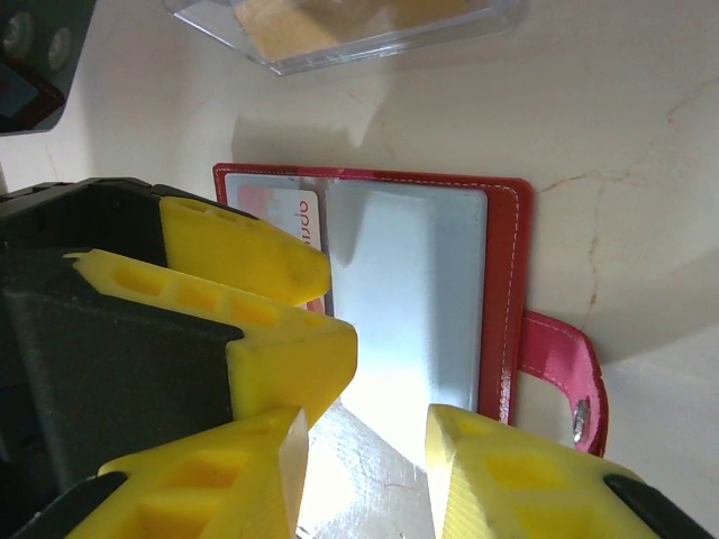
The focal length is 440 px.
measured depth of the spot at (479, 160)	14 cm
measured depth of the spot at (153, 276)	9 cm
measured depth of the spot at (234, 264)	15 cm
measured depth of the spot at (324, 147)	18 cm
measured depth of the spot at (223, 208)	16 cm
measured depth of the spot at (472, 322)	15 cm
